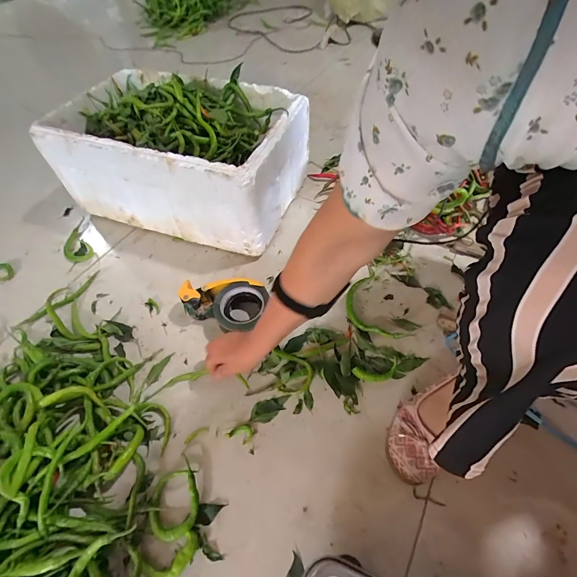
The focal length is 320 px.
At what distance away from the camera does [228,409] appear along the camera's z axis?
1.759ft

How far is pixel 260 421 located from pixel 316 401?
0.323 ft

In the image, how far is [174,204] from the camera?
0.678 metres

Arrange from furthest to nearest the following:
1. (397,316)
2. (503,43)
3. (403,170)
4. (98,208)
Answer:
(98,208)
(397,316)
(403,170)
(503,43)

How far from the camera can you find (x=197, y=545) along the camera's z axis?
1.404ft

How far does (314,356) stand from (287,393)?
8.6cm

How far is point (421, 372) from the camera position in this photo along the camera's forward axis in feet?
1.828

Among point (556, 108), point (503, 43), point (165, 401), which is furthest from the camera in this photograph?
point (165, 401)

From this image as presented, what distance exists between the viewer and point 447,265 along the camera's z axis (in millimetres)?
698

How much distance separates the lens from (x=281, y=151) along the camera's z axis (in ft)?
2.120

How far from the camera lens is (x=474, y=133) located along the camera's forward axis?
0.159m

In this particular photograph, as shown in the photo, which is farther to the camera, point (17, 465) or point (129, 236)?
point (129, 236)

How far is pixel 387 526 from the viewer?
439 millimetres

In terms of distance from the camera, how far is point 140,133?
0.650 m

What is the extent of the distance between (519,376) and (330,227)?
20.3 cm

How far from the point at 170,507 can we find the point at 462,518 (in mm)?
410

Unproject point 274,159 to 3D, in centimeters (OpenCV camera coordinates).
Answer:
(-2.7, -25.3, 62.6)

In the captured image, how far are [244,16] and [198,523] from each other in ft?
6.878

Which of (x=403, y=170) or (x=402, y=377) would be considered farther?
(x=402, y=377)

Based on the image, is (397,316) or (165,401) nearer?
(165,401)

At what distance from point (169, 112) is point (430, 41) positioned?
2.231ft

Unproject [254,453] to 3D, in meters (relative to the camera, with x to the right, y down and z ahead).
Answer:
(-0.053, 0.259, 0.500)

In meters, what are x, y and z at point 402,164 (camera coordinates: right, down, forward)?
(0.077, -0.084, 0.216)
